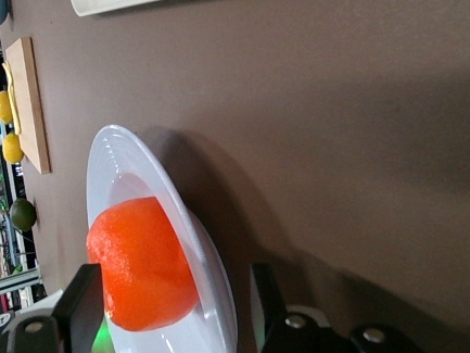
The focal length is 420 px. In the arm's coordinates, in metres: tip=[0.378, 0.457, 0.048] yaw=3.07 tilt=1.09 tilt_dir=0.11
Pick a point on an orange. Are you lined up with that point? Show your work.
Orange: at (151, 293)
Where the gripper would land if it went straight down: (271, 248)
Gap right in the picture: about -0.042 m
Gap up in the picture: about -0.036 m
Picture right, in the arm's axes = (cos(yaw), sin(yaw)) = (cos(3.07), sin(3.07)) = (-0.997, 0.072)
Picture up, in the arm's axes = (-sin(yaw), cos(yaw)) = (-0.072, -0.997)
Move = gap right * picture right + gap up * picture up = -0.042 * (-0.997, 0.072) + (-0.036) * (-0.072, -0.997) = (0.044, 0.033) m
New position = tip + move = (0.378, 0.457) + (0.044, 0.033) = (0.422, 0.490) m
Length of the move = sqrt(0.044^2 + 0.033^2) = 0.055 m
Lined up (within 0.02 m)? 0.055 >= 0.02, so no
